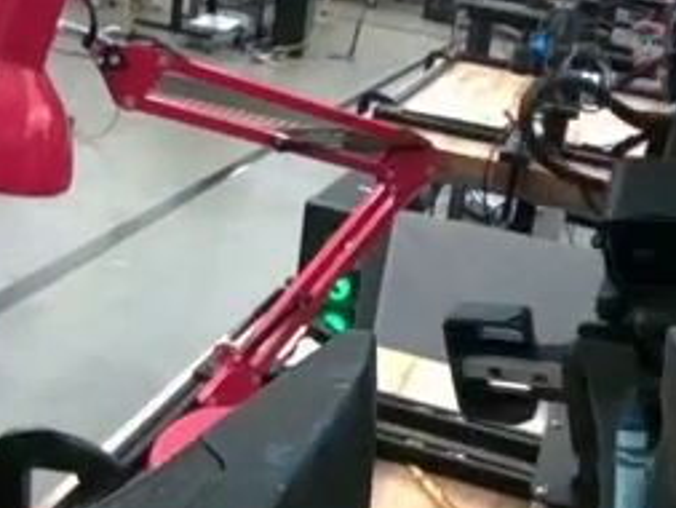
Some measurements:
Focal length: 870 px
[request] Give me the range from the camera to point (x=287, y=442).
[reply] Roughly 8 centimetres.
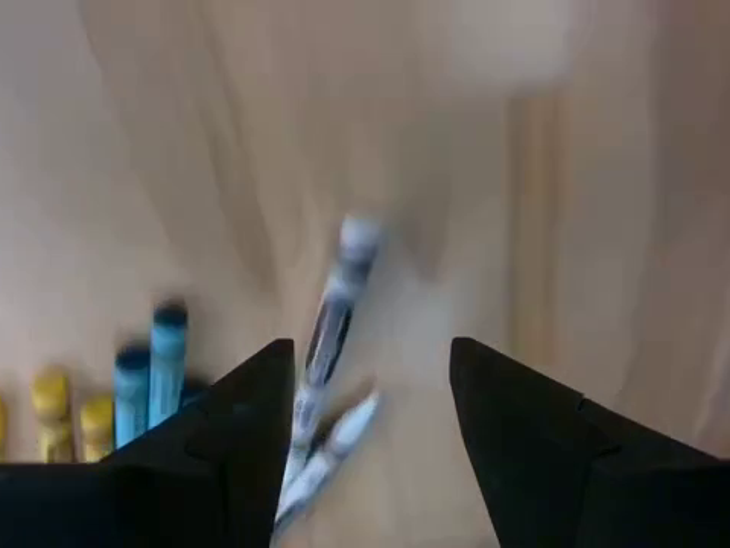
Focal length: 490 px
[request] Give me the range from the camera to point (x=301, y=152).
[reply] Roughly 10 centimetres.
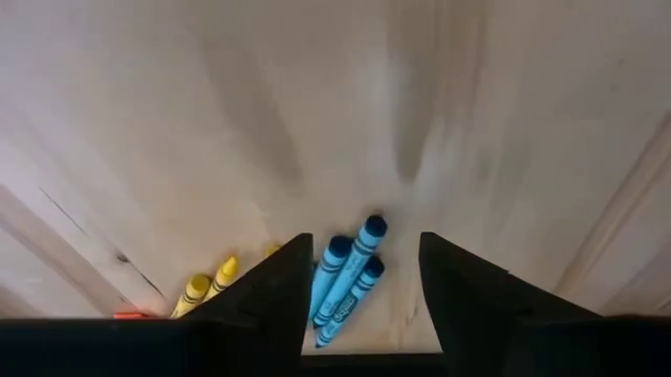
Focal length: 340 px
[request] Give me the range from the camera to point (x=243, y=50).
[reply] Roughly 8 centimetres.
